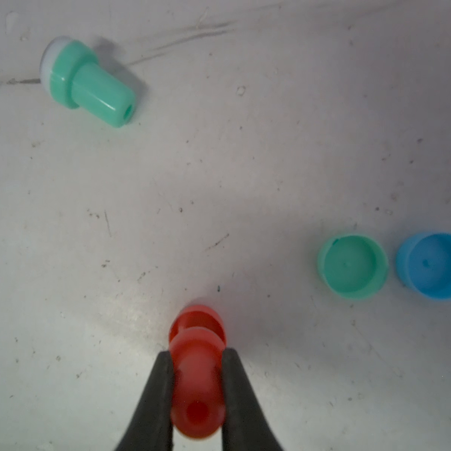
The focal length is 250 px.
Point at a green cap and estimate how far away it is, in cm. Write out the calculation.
Pixel: (77, 83)
Edge pixels: (65, 105), (102, 69)
Size in the image = sqrt((102 - 65)**2 + (105 - 69)**2) = 52 px
Real size ~ 2.2 cm
Depth = focal length * real size / size in the image = 250 * 2.2 / 52 = 10.6 cm
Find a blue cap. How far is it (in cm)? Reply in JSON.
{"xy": [436, 259], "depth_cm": 10.8}
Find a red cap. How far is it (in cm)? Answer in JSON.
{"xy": [198, 342], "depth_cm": 9.2}
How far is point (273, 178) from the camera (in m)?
0.118
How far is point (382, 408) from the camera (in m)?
0.115
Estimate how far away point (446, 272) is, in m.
0.108
